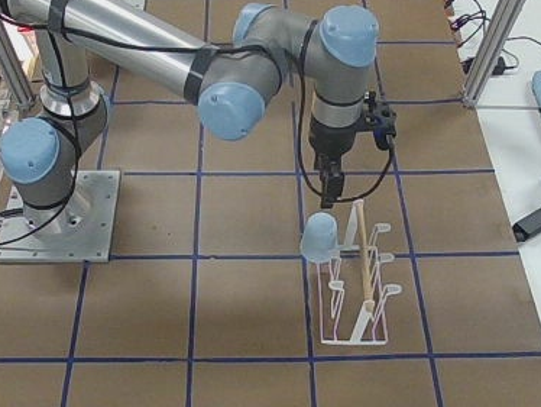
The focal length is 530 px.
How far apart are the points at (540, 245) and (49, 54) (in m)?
1.15
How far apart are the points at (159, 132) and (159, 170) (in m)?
0.13
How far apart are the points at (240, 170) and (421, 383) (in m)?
0.65
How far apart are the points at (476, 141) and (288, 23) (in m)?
0.83
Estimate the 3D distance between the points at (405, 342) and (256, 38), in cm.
65.7
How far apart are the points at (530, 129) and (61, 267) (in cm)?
129.0
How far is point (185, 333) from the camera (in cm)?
108.9
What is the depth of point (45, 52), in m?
0.94
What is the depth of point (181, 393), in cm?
102.9
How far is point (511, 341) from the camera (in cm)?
108.0
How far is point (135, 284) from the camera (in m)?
1.15
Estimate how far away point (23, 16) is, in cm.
70.2
